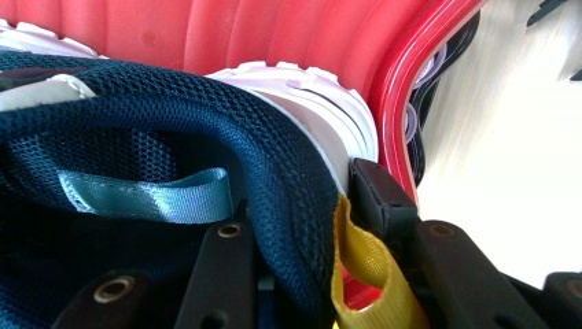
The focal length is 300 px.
Report the depth value at the spot at (139, 163). I need it in cm. Digits only.
8.9

So how far away from us is the spot at (298, 214) in this picture, in cm? Digits only.
7.3

What's the camera's distance to the spot at (299, 176), in cm? Digits only.
7.5

What distance is the spot at (105, 40) from the camera at, in cm? Digits only.
12.8

Let me know the depth of the spot at (522, 19). I need it in cm. Digits only.
36.2

Would you say the spot at (290, 247) sits under 4 centimetres away from the camera?
no

Could you estimate how far the spot at (306, 287) is from the camera, in cm? Digits only.
7.0

Estimate the distance that separates the spot at (139, 163) and the spot at (306, 287). I need it in cm. Digits only.
6.0

